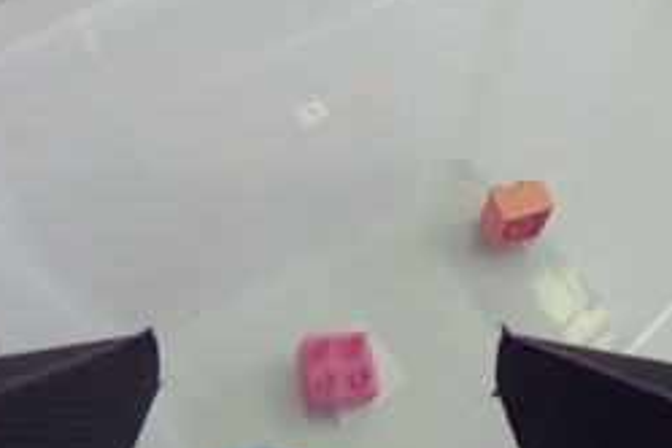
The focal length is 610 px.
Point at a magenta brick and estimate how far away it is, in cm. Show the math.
Position in the image: (336, 354)
Edge pixels: (333, 332), (342, 407)
Size in the image = √((342 − 333)² + (407 − 332)²) = 76 px
Real size ≈ 3.7 cm
Depth = focal length × real size / size in the image = 610 × 3.7 / 76 = 29.7 cm
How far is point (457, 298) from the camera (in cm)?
31.6
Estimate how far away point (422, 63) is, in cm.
28.4
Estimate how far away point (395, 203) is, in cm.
34.7
